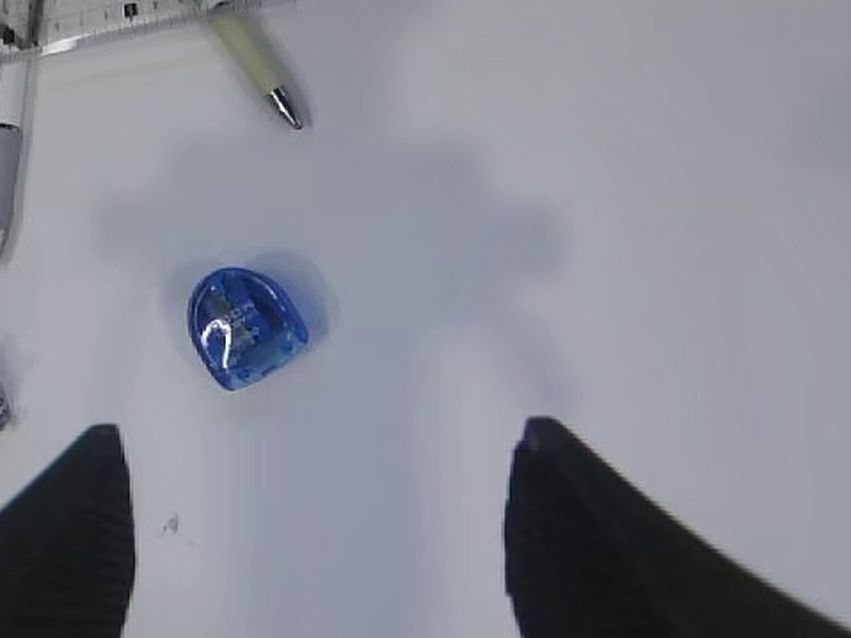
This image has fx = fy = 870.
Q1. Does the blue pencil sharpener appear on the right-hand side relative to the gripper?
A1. No.

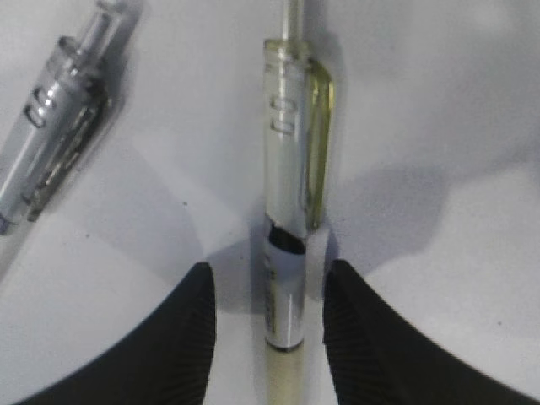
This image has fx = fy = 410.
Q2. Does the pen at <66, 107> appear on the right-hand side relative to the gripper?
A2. No.

